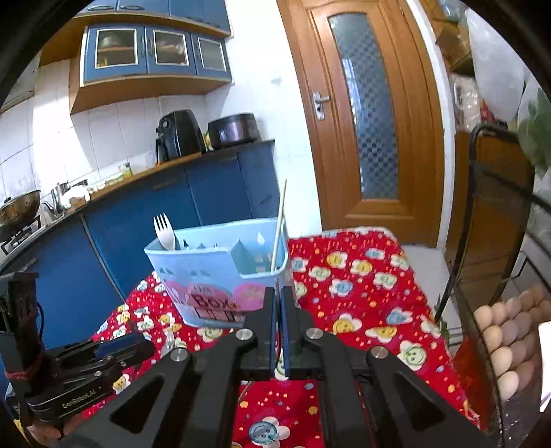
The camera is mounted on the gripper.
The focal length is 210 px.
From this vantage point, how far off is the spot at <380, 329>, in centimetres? About 21.8 centimetres.
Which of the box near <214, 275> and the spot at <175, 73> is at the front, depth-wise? The box near <214, 275> is the nearer one.
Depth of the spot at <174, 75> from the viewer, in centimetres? About 80.9 centimetres from the camera.
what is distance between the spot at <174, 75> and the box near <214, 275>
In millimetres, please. 1229 millimetres or so.
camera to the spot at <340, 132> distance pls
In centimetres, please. Roughly 113.6 centimetres.
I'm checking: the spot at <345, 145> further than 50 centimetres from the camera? yes
